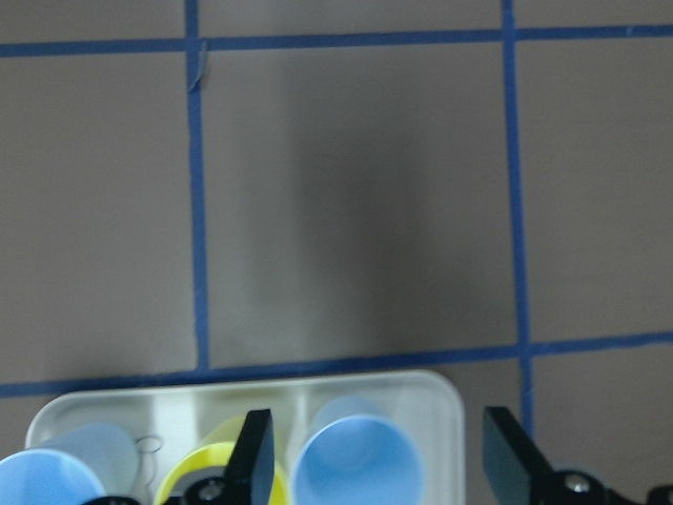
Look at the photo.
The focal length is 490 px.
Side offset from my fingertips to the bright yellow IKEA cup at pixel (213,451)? Left 9.1 centimeters.
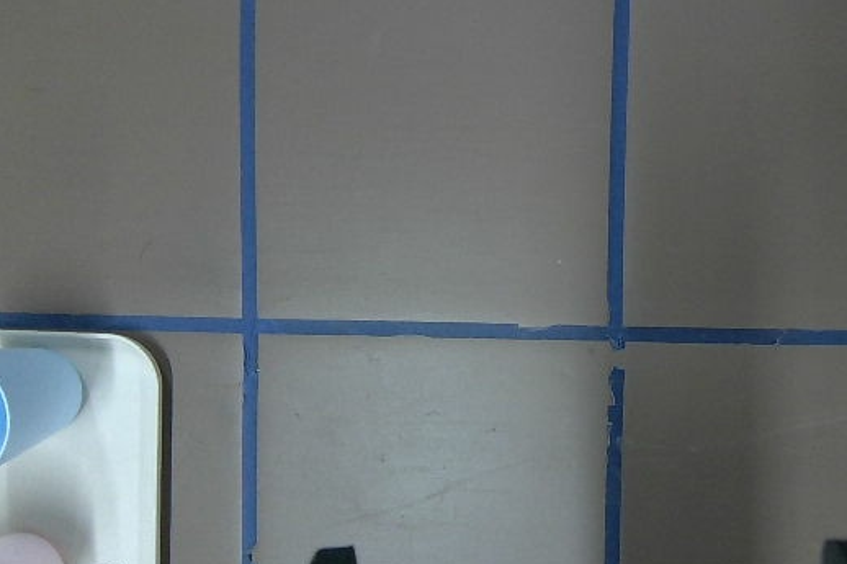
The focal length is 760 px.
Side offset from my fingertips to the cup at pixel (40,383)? Left 30.8 centimeters.
